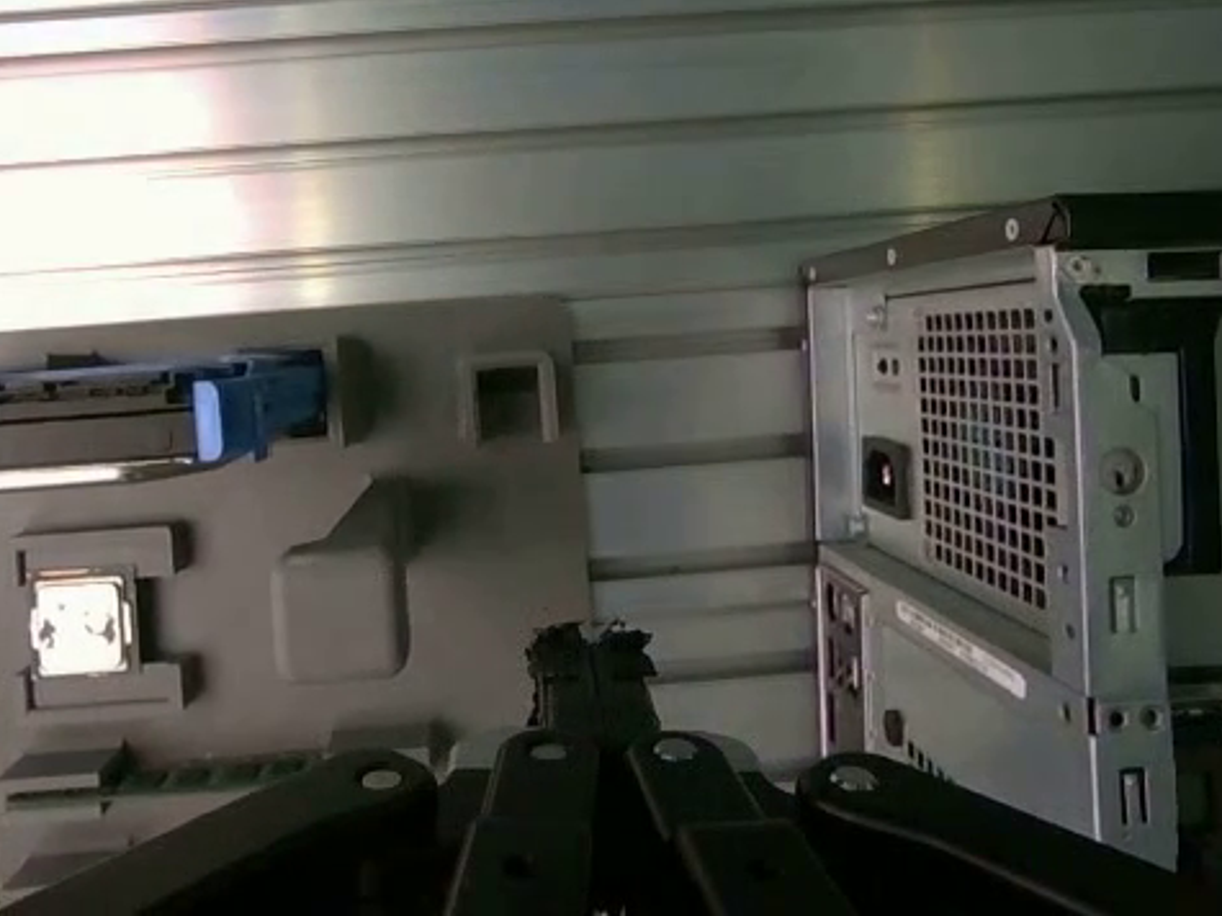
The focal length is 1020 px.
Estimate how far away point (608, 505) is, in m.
0.372
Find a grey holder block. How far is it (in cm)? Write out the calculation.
Position in the image: (343, 582)
Edge pixels: (273, 581), (405, 581)
Span in the image = 405 - 273 = 132 px
True span ≈ 2.9 cm
Depth = focal length * true span / span in the image = 1020 * 2.9 / 132 = 22.4 cm
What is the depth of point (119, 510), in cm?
35.9
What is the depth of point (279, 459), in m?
0.362
